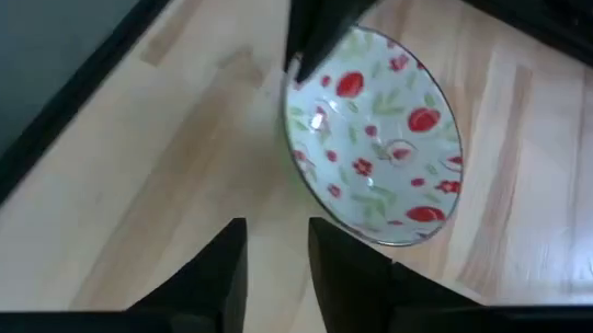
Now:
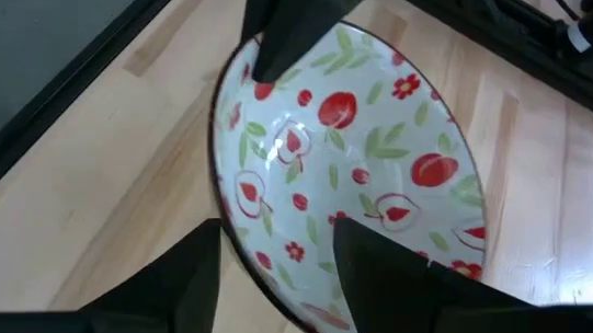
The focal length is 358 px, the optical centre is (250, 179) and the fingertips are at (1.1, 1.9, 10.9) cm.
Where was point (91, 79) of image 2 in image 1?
[111, 71]
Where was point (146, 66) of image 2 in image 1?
[161, 55]
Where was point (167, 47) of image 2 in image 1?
[179, 38]
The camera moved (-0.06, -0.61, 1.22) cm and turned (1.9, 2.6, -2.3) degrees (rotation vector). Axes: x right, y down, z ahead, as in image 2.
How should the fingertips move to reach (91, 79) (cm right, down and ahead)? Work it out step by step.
In image 1: (111, 71)
Lens distortion: small
With the camera's turn undone = (111, 71) rotated by (-1.9, -2.6, 2.3) degrees = (98, 76)
Parallax in x = 98 − 91 = 7 px, too small to triangulate
Depth ≈ 24.4 cm
Right of the camera = (x − centre x) × depth / focal length = (91 − 250) × 24.4 / 358 = -10.8 cm
Down from the camera = (y − centre y) × depth / focal length = (79 − 179) × 24.4 / 358 = -6.8 cm
Offset = (right, down, depth) − fingertips = (-10.8, -6.8, 24.4) − (1.1, 1.9, 10.9) = (-11.9, -8.7, 13.5) cm
Would the fingertips close on that exact spot? no
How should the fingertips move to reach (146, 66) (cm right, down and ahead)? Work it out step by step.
In image 1: (161, 55)
Lens distortion: small
With the camera's turn undone = (161, 55) rotated by (-1.9, -2.6, 2.3) degrees = (149, 63)
Parallax in x = 149 − 146 = 3 px, too small to triangulate
Depth ≈ 26.1 cm
Right of the camera = (x − centre x) × depth / focal length = (146 − 250) × 26.1 / 358 = -7.6 cm
Down from the camera = (y − centre y) × depth / focal length = (66 − 179) × 26.1 / 358 = -8.2 cm
Offset = (right, down, depth) − fingertips = (-7.6, -8.2, 26.1) − (1.1, 1.9, 10.9) = (-8.7, -10.1, 15.2) cm
Would the fingertips close on that exact spot? no
